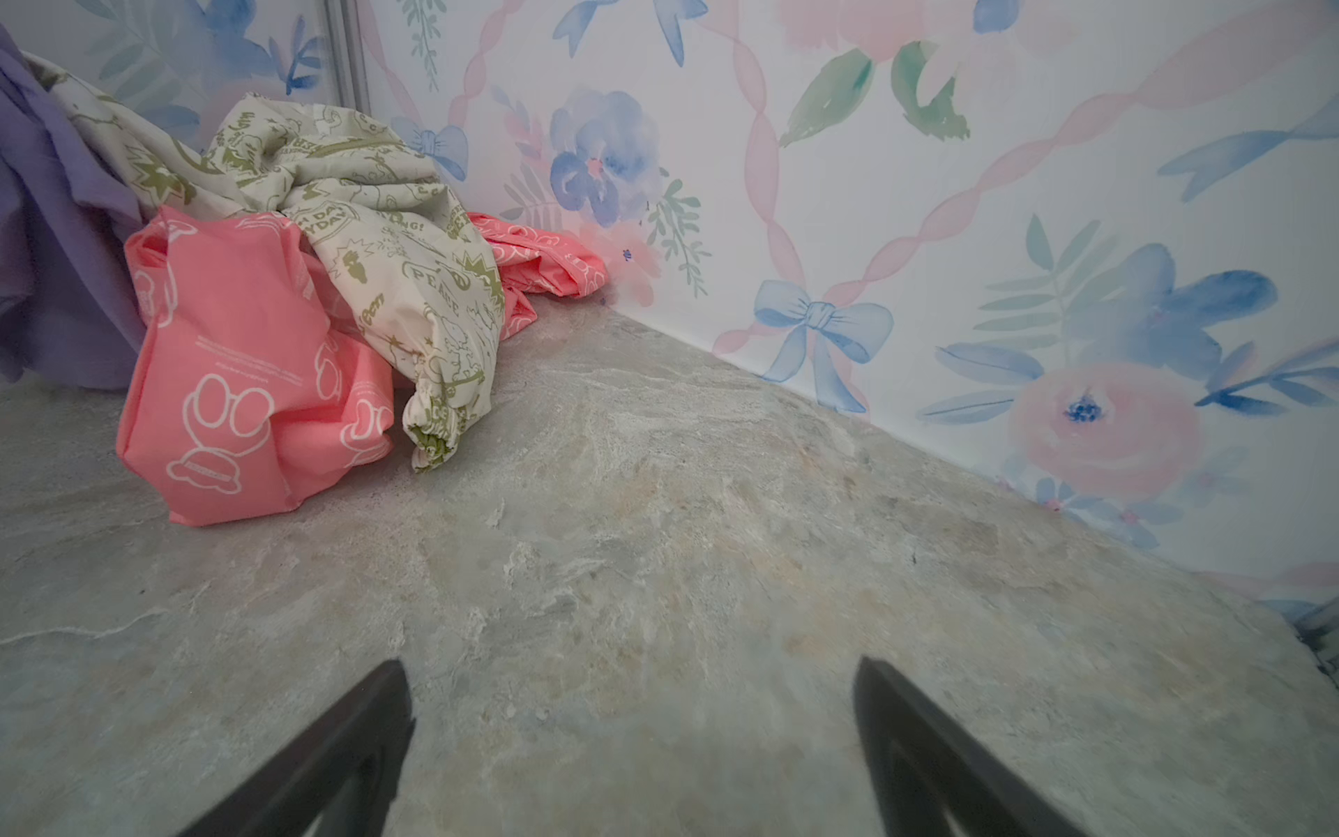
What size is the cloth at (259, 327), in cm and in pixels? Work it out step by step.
Actual size ≈ 18.0 cm
Endpoints: (251, 516), (264, 213)
Size in pixels = √((264 − 251)² + (516 − 213)²) = 303 px
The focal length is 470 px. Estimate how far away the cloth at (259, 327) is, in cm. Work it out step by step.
Depth = focal length × actual size ÷ size in pixels = 470 × 18.0 ÷ 303 = 27.9 cm
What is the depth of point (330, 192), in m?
0.389
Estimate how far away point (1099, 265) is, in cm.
39.1
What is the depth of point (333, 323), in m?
0.316
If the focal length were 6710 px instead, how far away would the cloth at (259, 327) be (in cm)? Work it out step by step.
Depth = focal length × actual size ÷ size in pixels = 6710 × 18.0 ÷ 303 = 398.6 cm
